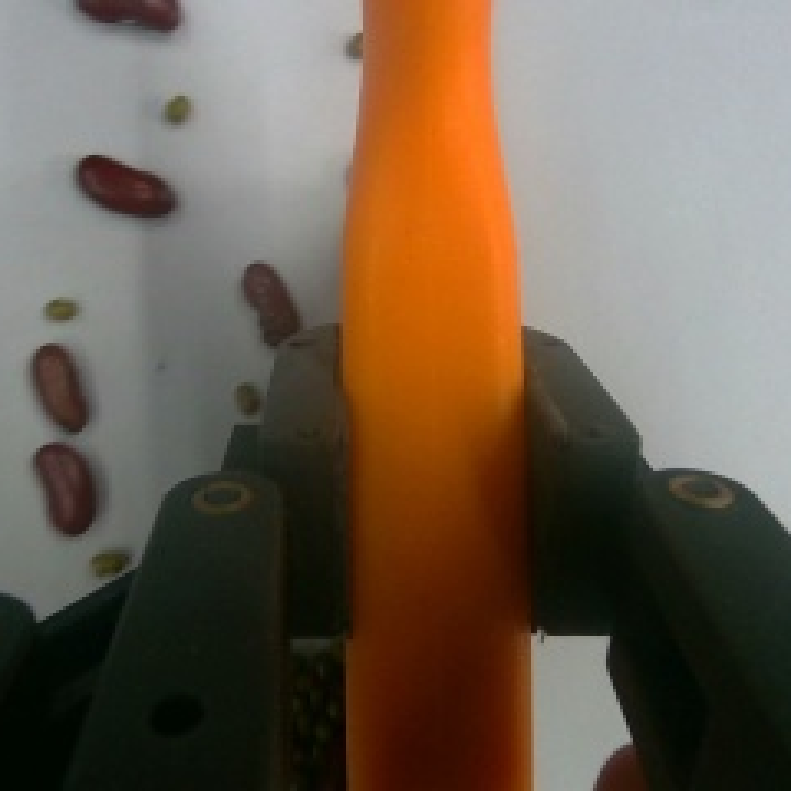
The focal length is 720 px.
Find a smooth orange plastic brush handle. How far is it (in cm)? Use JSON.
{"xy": [433, 298], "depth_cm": 7.1}
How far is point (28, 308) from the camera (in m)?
0.119
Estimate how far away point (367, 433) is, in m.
0.071
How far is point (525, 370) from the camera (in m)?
0.079
